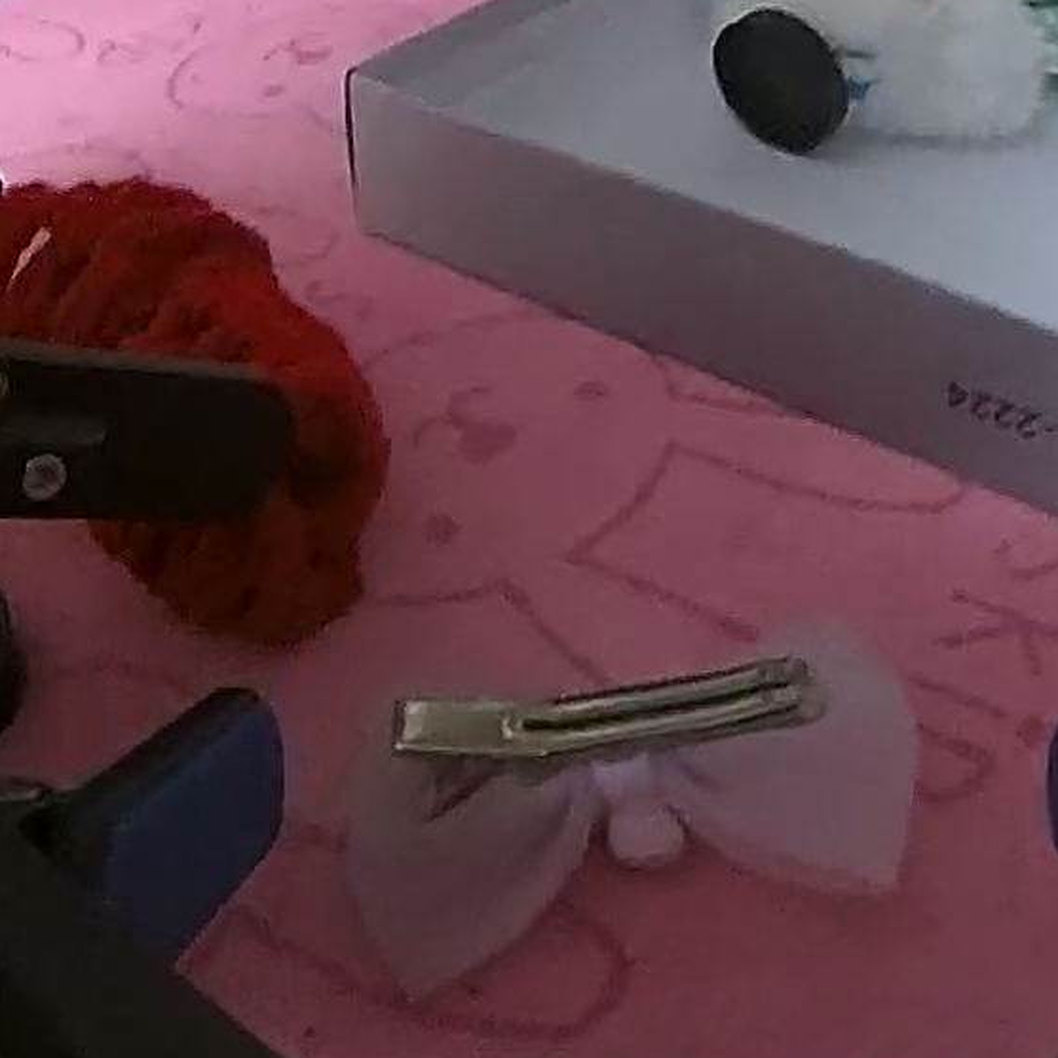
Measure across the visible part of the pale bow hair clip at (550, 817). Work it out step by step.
Actual size ≈ 7.4 cm
Endpoints: (346, 865), (914, 733)
Apparent size = √((914 − 346)² + (865 − 733)²) = 583 px
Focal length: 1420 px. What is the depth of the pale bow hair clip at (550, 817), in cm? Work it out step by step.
Distance from the camera = focal length × actual size / apparent size = 1420 × 7.4 / 583 = 18.0 cm
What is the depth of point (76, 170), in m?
0.31
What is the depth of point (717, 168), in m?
0.32
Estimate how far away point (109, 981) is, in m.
0.07
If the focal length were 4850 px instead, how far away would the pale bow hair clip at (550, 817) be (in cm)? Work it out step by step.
Distance from the camera = focal length × actual size / apparent size = 4850 × 7.4 / 583 = 61.6 cm
